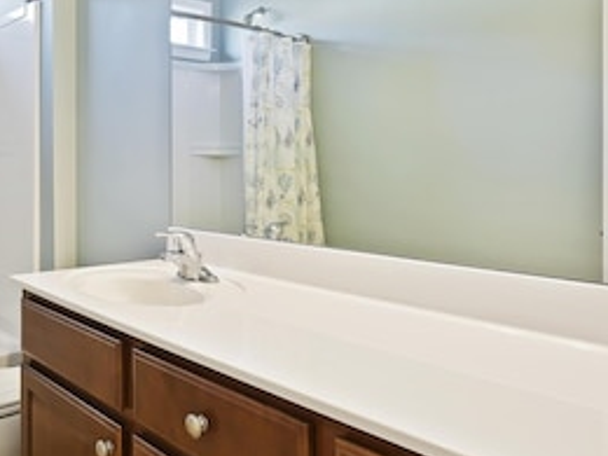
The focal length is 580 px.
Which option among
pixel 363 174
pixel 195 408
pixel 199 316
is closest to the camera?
pixel 195 408

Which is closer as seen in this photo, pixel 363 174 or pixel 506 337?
pixel 506 337

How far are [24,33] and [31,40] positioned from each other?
0.09 metres

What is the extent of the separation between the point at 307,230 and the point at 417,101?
40 centimetres

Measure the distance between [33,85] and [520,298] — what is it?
5.82 ft

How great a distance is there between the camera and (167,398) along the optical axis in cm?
100

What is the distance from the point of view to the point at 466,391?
2.85 feet

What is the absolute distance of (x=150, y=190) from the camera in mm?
1834

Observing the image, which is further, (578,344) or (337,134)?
(337,134)

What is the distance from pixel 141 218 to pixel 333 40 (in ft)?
2.83

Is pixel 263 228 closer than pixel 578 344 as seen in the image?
No

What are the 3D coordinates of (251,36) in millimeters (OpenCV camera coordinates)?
(-152, -520, 1548)

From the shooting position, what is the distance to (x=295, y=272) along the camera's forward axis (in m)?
1.49

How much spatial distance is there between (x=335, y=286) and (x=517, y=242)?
389 millimetres

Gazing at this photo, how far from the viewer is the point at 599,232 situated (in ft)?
3.63

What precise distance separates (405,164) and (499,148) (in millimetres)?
188

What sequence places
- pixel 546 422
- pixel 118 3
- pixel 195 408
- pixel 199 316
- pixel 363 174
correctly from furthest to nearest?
1. pixel 118 3
2. pixel 363 174
3. pixel 199 316
4. pixel 195 408
5. pixel 546 422

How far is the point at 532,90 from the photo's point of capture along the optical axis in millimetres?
1154

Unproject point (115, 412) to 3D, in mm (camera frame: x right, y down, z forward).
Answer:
(-375, 361, 1114)

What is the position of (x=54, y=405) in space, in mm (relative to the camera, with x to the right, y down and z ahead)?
(-580, 414, 1280)

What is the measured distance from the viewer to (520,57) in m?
1.17

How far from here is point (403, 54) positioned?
1.31 meters

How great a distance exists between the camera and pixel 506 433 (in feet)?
2.41
